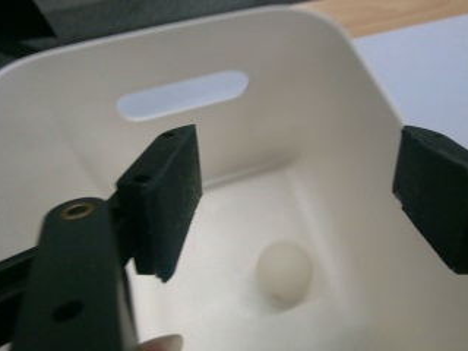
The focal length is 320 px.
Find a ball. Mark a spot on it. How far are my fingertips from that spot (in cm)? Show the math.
Where the fingertips would meet: at (291, 161), depth ≈ 10.8 cm
Ball: at (282, 271), depth ≈ 24.8 cm
Ahead = object depth - fingertip depth = 24.8 - 10.8 = 14.0 cm
Right of the fingertips ≈ -0.1 cm
Down from the fingertips ≈ 7.9 cm
Straight-line distance = √(ahead² + right² + down²) = √(14.0² + (-0.1)² + 7.9²) = 16.1 cm
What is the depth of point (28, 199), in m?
0.17
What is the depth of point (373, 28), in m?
0.41
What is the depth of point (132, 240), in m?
0.08
